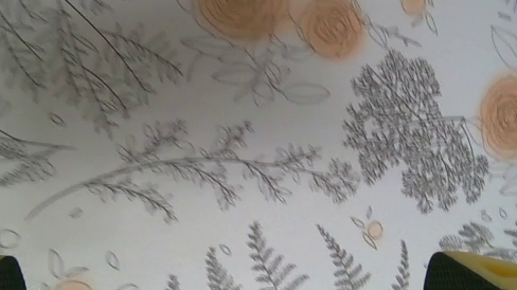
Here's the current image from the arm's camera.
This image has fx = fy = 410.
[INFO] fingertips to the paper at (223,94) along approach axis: 3.1 inches
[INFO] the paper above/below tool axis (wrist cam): up: 0.5 inches
